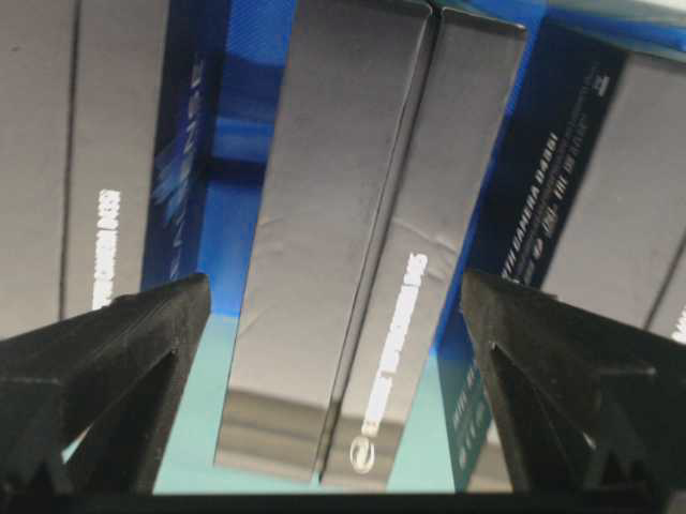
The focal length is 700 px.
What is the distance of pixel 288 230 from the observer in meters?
0.18

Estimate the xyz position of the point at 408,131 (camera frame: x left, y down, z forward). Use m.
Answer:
(-0.017, -0.033, 0.171)

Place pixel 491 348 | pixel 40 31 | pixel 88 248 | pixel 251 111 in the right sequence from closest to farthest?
pixel 491 348, pixel 40 31, pixel 88 248, pixel 251 111

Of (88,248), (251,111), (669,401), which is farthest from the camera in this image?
(251,111)

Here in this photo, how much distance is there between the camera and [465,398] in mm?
238

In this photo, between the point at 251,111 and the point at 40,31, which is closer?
the point at 40,31

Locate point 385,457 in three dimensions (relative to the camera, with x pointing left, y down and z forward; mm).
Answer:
(-14, 58, 211)

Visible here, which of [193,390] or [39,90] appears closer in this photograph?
[39,90]

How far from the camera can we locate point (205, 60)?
0.22 meters

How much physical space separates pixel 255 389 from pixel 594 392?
128 mm

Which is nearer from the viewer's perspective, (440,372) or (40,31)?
(40,31)

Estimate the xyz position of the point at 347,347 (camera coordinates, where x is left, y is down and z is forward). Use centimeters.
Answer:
(-0.2, 2.3, 19.6)

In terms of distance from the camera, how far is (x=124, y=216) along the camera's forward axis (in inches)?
7.21

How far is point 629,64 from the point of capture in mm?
166

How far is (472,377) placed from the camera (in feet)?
0.78

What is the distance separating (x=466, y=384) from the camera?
24.1 cm

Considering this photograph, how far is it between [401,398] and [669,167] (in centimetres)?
9.5

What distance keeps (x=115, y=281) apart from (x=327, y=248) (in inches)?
2.32

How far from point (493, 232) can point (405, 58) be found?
101 mm

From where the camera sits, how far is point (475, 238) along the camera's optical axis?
277 millimetres

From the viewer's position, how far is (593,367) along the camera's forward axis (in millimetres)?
89

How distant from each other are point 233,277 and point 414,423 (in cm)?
9.6

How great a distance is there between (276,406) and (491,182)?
4.93 inches
